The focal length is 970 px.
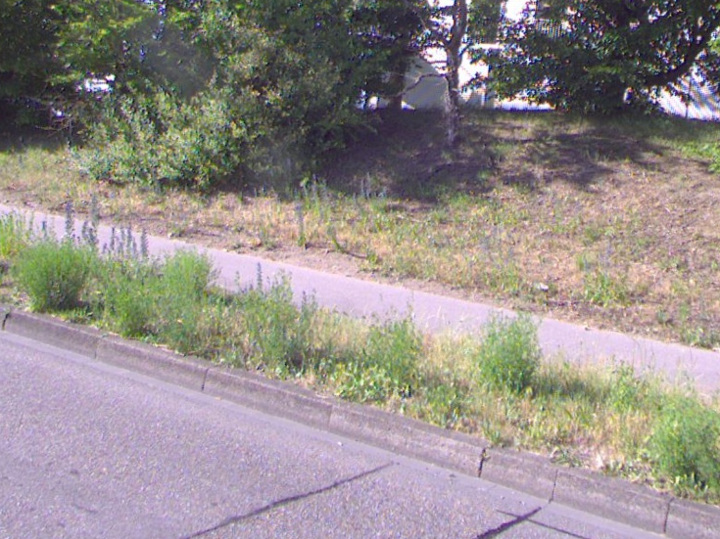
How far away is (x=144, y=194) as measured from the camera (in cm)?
1421

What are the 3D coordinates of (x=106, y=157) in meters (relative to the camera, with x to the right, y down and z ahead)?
(-3.92, -1.67, 14.98)

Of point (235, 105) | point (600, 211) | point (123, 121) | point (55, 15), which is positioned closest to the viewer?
point (600, 211)

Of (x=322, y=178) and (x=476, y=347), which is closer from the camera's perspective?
(x=476, y=347)

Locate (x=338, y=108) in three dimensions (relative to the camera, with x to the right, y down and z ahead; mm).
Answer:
(-322, -2364, 14490)

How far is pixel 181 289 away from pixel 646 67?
1055 cm

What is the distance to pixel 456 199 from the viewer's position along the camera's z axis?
41.8 feet

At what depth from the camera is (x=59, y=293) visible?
7.57 m

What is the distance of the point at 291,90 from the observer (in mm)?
13651

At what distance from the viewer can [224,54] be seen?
47.0 ft

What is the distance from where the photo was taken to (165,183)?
14.3 meters

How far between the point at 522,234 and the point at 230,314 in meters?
5.10

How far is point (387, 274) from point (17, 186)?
6975 mm

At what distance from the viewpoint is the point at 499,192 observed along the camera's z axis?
12.9 m

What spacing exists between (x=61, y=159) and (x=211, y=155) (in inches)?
119

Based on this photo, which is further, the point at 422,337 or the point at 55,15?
the point at 55,15

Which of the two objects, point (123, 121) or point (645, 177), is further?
point (123, 121)

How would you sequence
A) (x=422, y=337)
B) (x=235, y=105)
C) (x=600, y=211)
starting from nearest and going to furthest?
1. (x=422, y=337)
2. (x=600, y=211)
3. (x=235, y=105)

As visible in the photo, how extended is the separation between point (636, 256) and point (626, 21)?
6895mm

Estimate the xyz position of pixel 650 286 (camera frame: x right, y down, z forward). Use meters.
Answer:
(3.07, 0.16, 10.16)

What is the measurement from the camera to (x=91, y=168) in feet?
47.7

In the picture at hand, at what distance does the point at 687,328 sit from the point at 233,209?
6.60 meters

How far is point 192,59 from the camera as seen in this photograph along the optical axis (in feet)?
46.9
